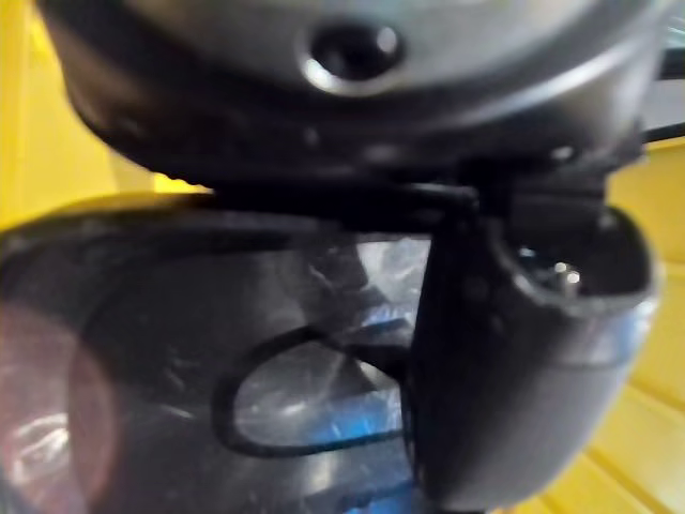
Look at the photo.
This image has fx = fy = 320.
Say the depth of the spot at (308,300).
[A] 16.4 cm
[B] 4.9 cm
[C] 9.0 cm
C
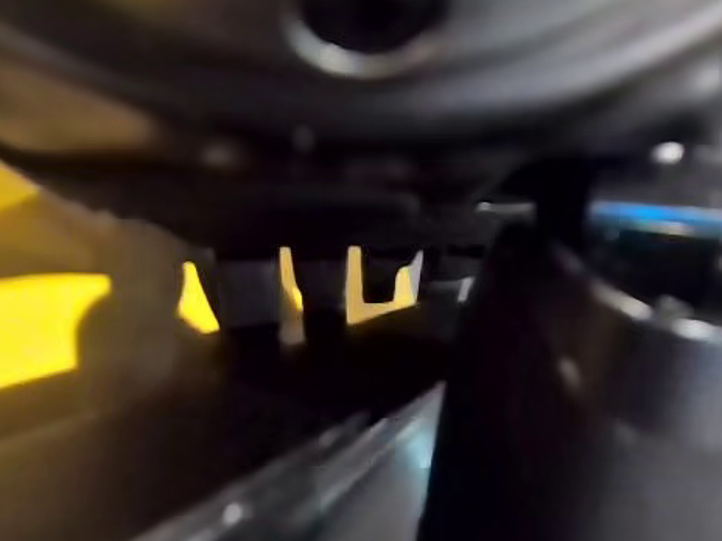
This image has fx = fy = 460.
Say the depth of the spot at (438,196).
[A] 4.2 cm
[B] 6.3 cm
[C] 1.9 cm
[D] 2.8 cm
B
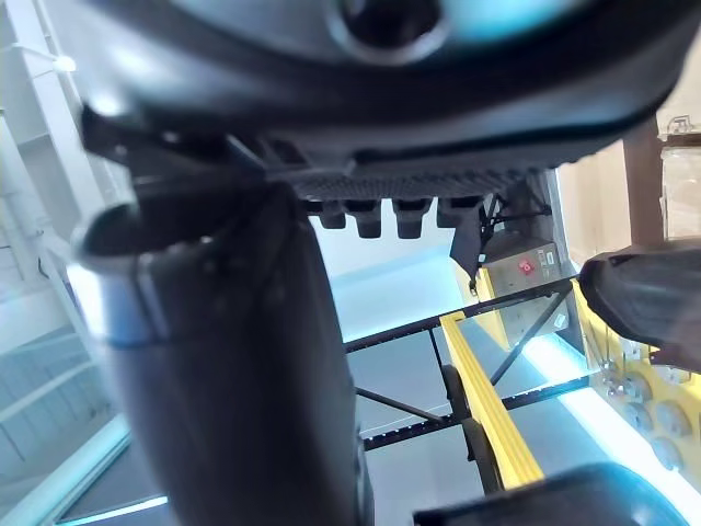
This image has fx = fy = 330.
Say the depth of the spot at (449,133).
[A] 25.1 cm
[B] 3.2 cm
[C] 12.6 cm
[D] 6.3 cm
D
